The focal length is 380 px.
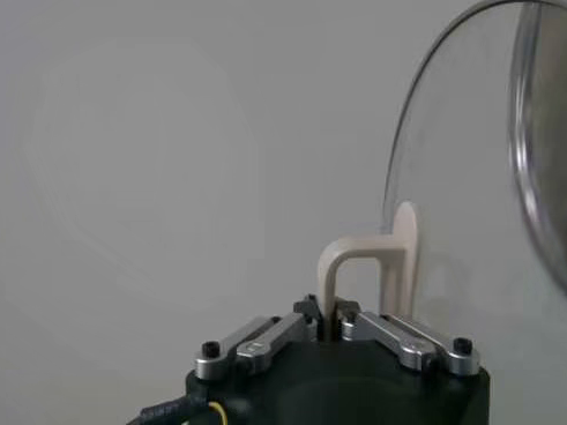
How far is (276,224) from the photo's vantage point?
0.526m

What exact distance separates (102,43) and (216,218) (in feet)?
0.914

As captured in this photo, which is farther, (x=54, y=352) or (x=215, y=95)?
(x=54, y=352)

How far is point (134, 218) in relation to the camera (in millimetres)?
560

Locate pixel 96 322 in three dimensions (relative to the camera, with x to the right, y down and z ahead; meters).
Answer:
(-0.288, 0.170, 0.597)

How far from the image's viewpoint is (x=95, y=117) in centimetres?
54.2

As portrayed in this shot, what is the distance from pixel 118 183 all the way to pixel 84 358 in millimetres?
291

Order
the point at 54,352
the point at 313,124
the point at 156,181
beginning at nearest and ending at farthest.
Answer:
the point at 313,124
the point at 156,181
the point at 54,352

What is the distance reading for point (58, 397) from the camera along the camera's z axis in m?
0.634

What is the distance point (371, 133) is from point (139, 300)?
41.5cm

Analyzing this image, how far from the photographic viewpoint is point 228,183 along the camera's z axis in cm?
52.7

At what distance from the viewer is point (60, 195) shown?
571 millimetres

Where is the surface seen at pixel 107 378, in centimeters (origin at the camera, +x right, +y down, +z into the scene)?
(-27.9, 26.4, 61.2)

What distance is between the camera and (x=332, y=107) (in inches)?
19.17

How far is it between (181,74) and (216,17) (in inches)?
3.31

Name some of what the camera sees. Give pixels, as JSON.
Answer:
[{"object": "pale beige knob", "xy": [368, 246]}]

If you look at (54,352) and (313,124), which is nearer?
(313,124)

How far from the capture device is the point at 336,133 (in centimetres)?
49.2
